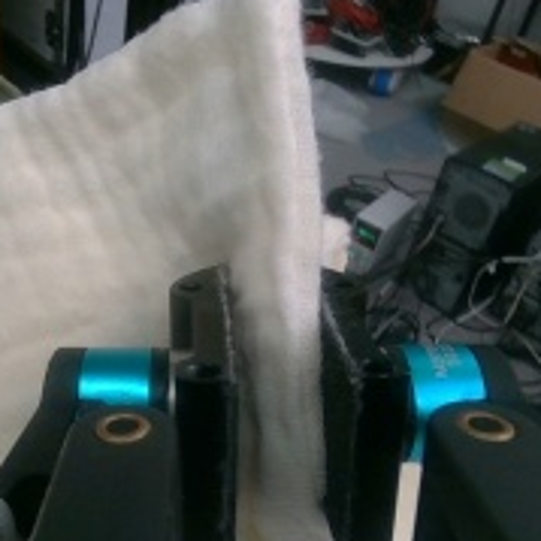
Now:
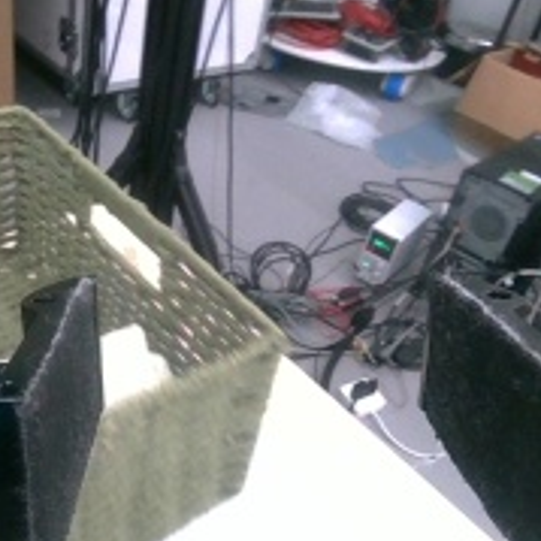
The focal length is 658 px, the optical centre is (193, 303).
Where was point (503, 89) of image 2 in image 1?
[489, 83]
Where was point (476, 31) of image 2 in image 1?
[463, 28]
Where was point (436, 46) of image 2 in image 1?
[424, 43]
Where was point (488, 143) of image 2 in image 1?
[474, 136]
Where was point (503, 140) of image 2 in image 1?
[488, 132]
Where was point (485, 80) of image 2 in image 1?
[471, 74]
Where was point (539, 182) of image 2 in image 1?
[521, 170]
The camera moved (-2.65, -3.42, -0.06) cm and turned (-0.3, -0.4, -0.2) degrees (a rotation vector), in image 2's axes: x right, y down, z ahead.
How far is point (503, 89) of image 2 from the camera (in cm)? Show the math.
Match in image 1: (489, 83)
Lens distortion: small
With the camera's turn undone = (489, 83) rotated by (0.3, 0.4, 0.2) degrees = (496, 80)
Shift in y = 80 - 89 = -9 px, too small to triangulate
Depth ≈ 231.2 cm
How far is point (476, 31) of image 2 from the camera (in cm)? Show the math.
Match in image 1: (463, 28)
Lens distortion: small
With the camera's turn undone = (463, 28) rotated by (0.3, 0.4, 0.2) degrees = (470, 24)
Shift in y = 24 - 31 = -7 px, too small to triangulate
Depth ≈ 301.5 cm
